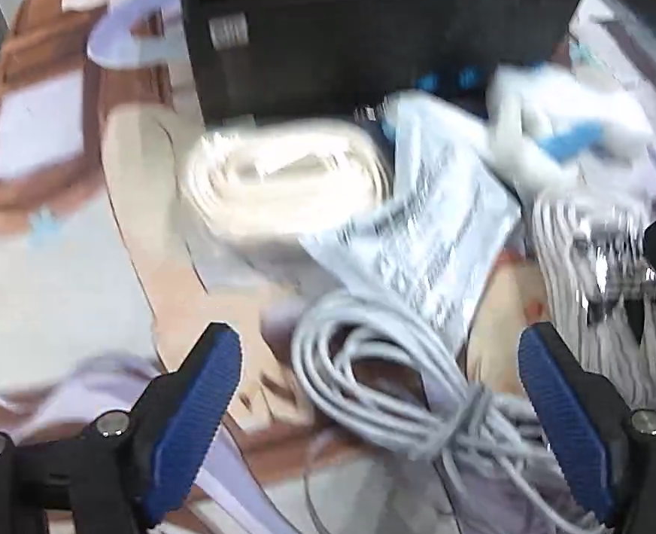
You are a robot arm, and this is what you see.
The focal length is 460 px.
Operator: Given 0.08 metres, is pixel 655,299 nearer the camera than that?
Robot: no
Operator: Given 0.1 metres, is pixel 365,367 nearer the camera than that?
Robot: no
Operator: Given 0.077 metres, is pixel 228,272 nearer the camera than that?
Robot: no
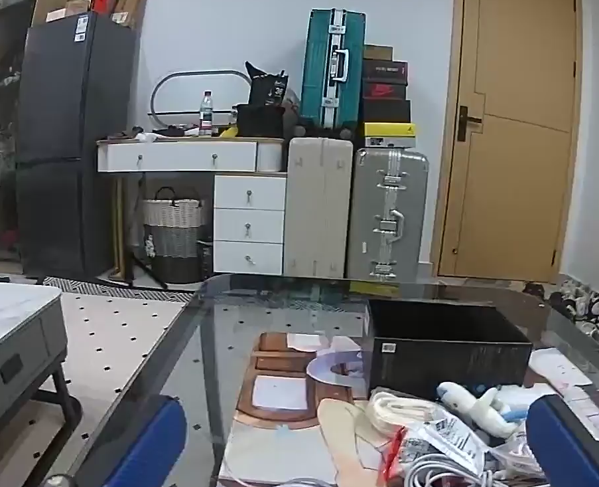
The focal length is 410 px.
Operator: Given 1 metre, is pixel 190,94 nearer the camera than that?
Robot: no
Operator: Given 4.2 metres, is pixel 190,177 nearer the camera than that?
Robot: yes
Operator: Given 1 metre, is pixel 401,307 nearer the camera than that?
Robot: yes
